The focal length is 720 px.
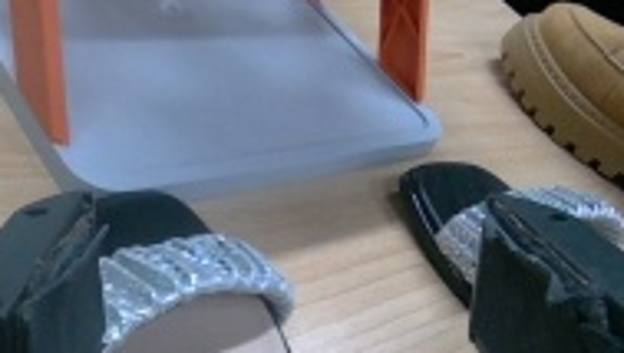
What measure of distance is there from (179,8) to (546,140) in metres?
0.267

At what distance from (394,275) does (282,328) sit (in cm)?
7.5

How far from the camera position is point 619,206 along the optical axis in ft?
1.614

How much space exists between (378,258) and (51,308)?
264 mm

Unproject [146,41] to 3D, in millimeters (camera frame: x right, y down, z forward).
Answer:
(-86, -69, 373)

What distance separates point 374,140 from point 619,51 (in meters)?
0.204

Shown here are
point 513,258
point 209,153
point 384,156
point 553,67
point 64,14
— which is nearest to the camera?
point 513,258

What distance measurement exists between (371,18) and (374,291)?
0.917ft

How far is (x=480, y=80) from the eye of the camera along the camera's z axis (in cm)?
54.5

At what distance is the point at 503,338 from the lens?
0.341 ft

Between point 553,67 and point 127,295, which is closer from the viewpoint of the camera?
point 127,295

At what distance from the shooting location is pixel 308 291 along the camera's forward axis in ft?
0.980

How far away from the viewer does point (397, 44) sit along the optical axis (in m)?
0.451

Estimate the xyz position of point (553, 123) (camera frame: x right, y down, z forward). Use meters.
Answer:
(0.165, -0.035, 0.521)

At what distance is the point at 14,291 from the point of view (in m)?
0.076

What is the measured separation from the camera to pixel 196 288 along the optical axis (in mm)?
230

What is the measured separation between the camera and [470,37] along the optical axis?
1.967 feet

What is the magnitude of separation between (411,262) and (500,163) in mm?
144

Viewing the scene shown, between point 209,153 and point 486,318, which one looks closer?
point 486,318

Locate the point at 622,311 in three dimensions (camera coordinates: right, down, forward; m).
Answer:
(0.033, 0.015, 0.079)

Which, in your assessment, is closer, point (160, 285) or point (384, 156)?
point (160, 285)

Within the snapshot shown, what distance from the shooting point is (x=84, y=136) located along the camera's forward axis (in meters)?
0.293

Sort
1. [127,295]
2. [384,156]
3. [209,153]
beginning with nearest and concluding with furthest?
[127,295] < [209,153] < [384,156]
